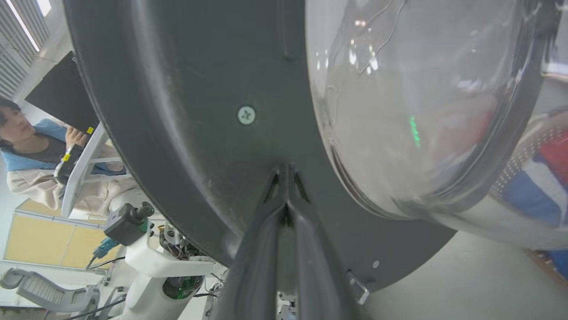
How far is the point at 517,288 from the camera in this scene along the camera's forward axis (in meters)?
0.39

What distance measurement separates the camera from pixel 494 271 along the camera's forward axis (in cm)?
42.8

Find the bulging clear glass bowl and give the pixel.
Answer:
(421,111)

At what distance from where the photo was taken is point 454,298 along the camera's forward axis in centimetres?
46.0

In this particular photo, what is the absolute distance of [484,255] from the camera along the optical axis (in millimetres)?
448

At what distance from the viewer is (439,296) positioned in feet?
1.58

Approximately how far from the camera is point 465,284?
0.46 metres

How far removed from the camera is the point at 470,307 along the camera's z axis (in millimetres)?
436

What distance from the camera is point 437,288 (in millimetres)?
490
